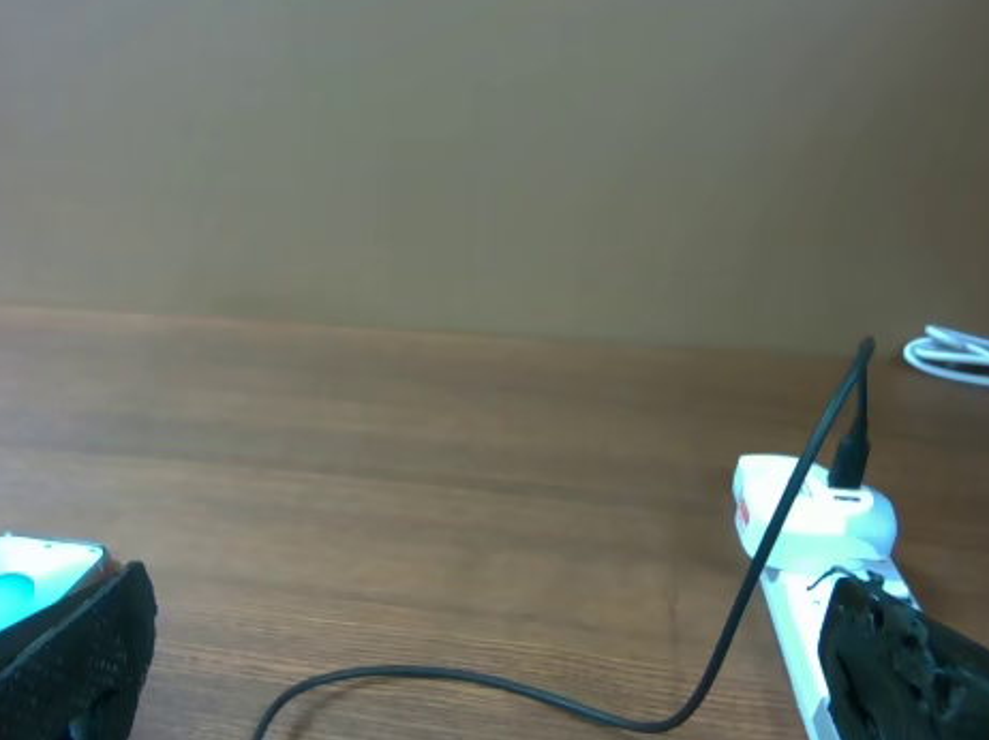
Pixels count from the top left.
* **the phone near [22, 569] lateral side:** left
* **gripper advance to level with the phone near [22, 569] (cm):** 19
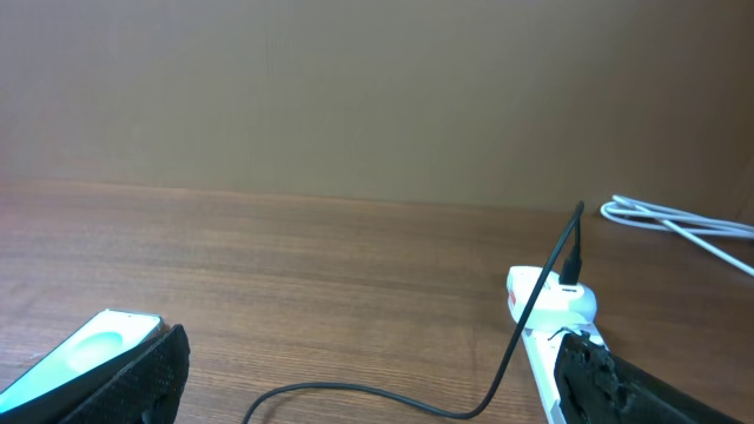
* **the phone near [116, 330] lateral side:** left
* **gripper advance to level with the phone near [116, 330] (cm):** 19
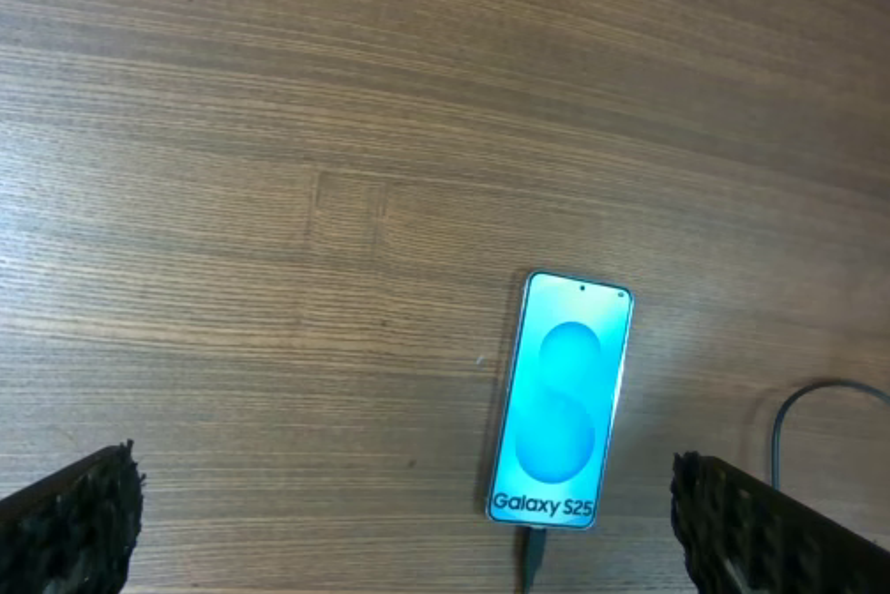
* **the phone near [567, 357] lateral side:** right
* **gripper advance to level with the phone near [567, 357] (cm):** 21
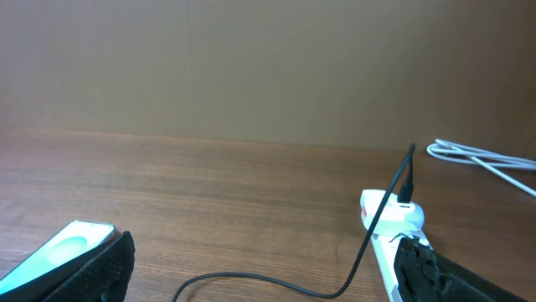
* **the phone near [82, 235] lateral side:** left
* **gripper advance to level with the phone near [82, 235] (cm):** 19
